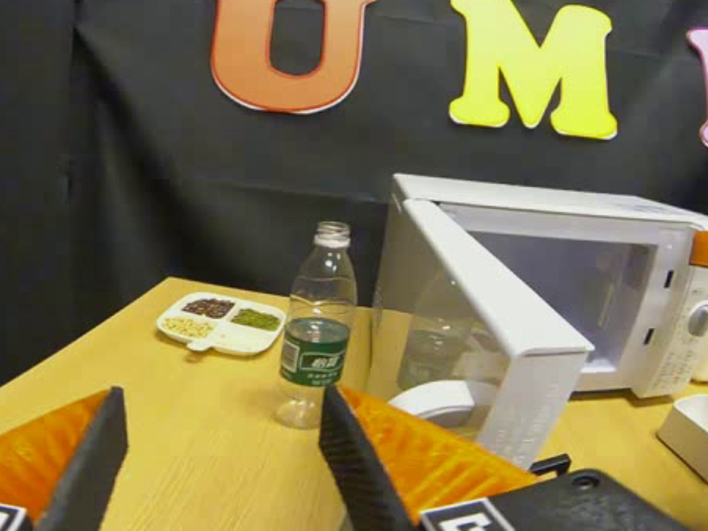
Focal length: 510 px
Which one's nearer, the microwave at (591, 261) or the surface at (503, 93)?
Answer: microwave at (591, 261)
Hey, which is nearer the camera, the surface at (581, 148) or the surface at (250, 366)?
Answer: surface at (250, 366)
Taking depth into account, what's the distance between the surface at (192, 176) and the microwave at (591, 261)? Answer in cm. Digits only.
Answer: 64.5
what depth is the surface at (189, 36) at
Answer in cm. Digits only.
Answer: 74.9
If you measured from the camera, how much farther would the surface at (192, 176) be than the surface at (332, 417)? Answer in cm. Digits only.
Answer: 66.9
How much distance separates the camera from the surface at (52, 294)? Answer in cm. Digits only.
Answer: 77.0
